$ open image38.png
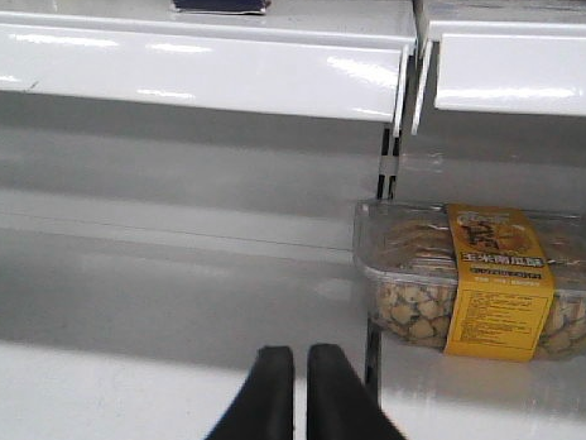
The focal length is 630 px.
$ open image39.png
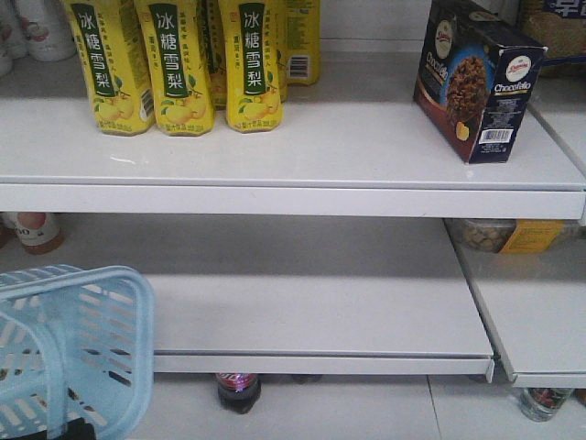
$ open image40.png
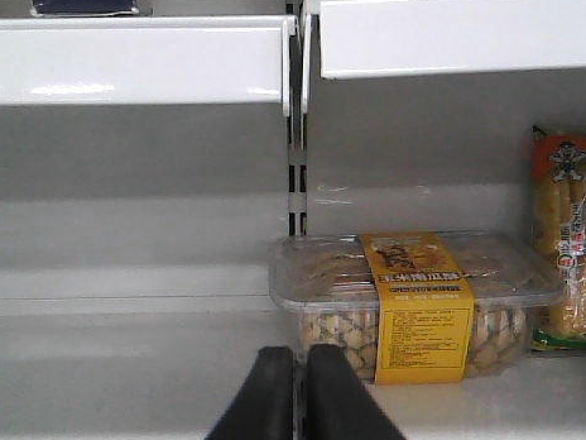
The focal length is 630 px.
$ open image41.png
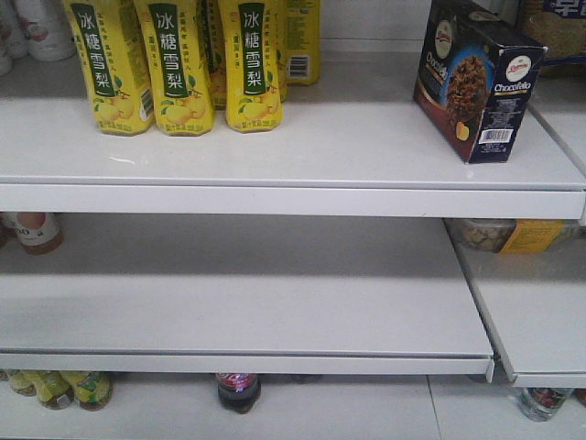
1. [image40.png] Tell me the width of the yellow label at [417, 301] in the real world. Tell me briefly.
The span of the yellow label at [417, 301] from edge to edge is 74 millimetres.
